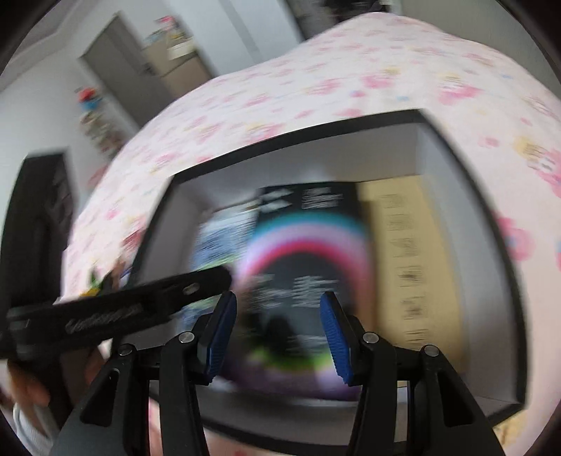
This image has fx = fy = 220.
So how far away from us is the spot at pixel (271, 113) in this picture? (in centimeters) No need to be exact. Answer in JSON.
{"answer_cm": 43}
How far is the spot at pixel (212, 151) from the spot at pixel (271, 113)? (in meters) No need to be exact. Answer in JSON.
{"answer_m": 0.16}
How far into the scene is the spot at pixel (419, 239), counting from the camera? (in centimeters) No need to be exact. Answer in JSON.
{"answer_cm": 17}
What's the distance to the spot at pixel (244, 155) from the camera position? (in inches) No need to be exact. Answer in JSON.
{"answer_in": 8}
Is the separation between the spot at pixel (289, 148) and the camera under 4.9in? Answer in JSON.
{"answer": false}
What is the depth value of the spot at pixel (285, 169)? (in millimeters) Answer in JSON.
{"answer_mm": 223}
